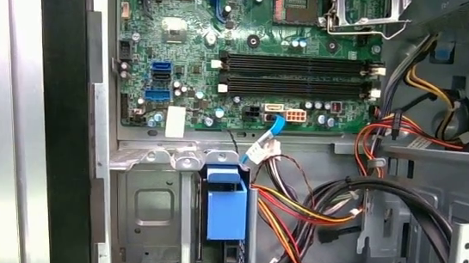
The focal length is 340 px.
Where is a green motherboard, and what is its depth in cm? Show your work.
Pixel: (224, 40)
Edges: (120, 43), (380, 43)
Span in pixels = 380 - 120 = 260 px
Actual span ≈ 24.3 cm
Depth = focal length · actual span / span in pixels = 340 · 24.3 / 260 = 31.8 cm
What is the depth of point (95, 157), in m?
0.160
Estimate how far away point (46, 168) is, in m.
0.153
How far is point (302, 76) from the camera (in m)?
0.315
